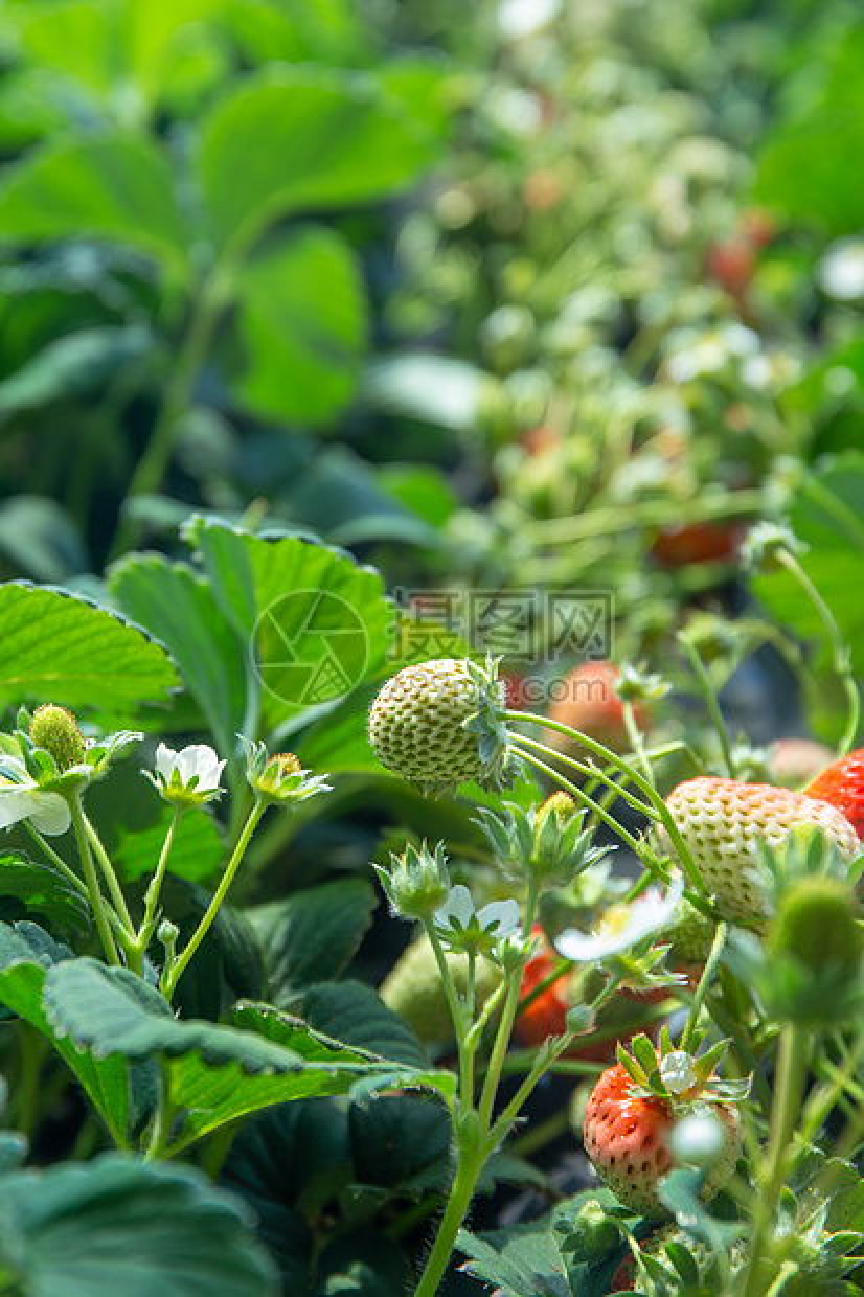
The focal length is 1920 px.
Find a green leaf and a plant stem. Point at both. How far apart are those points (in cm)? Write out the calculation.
Green leaf: at (210, 1051), depth: about 32.5 cm
Plant stem: at (176, 396), depth: about 66.2 cm
Difference across the image: about 16.3 cm
Depth difference = 66.2 - 32.5 = 33.7 cm
Distance = sqrt(difference across the image^2 + depth difference^2) = sqrt(16.3^2 + 33.7^2) = 37.4 cm
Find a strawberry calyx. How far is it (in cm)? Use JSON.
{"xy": [680, 1074], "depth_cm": 36.7}
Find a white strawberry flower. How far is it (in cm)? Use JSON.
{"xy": [622, 925], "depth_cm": 37.8}
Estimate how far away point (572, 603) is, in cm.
60.8
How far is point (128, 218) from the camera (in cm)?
66.0
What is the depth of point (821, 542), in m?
0.548
